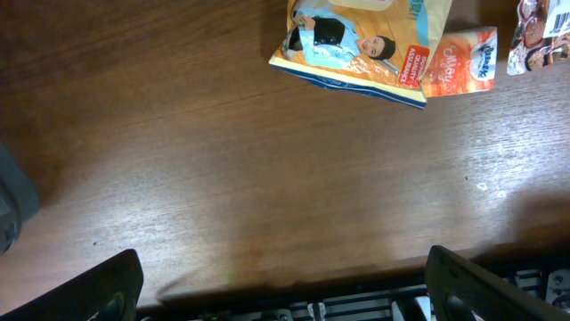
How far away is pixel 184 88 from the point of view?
0.290 meters

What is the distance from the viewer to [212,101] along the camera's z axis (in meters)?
0.293

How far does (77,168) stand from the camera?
0.329 metres

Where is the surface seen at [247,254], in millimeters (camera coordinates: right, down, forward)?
(-49, 118, 366)

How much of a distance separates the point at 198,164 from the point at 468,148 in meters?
0.290

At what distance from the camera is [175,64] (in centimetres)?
28.1

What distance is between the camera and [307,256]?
363mm

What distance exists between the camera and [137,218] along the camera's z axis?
0.352 metres

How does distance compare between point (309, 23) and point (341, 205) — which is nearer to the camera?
point (309, 23)

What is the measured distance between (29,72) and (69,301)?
33.1cm

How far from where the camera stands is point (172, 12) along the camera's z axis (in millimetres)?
264

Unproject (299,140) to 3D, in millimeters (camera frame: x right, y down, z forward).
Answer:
(15, -22, 305)

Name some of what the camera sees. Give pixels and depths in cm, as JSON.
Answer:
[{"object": "packet", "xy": [357, 45], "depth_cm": 21.7}]

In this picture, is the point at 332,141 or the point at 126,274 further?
the point at 332,141

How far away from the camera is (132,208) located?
1.137 feet

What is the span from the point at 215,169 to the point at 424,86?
22.4cm

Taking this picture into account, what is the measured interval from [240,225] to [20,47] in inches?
11.30

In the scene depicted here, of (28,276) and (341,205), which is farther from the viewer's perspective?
(28,276)
